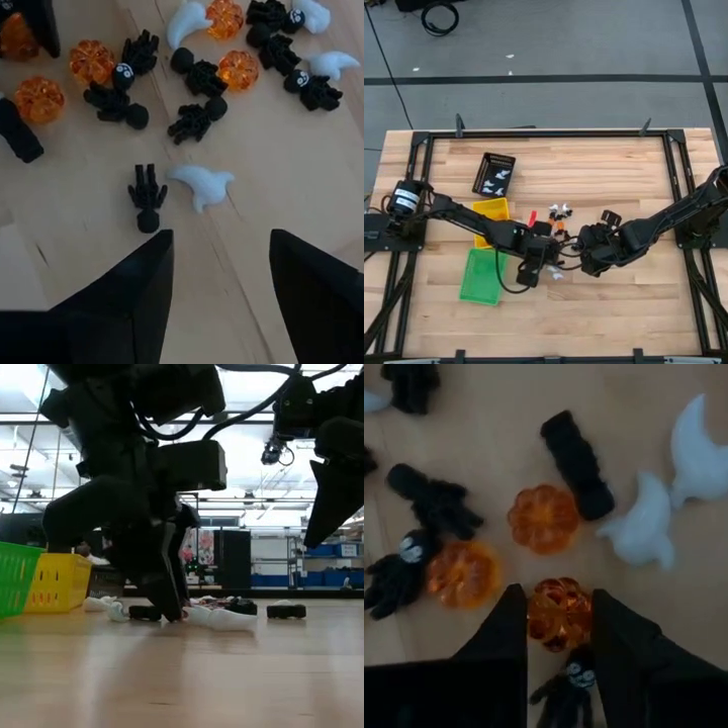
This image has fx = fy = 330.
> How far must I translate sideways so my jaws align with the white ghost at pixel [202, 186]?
left by 4 millimetres
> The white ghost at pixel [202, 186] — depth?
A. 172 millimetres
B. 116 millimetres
A. 172 millimetres
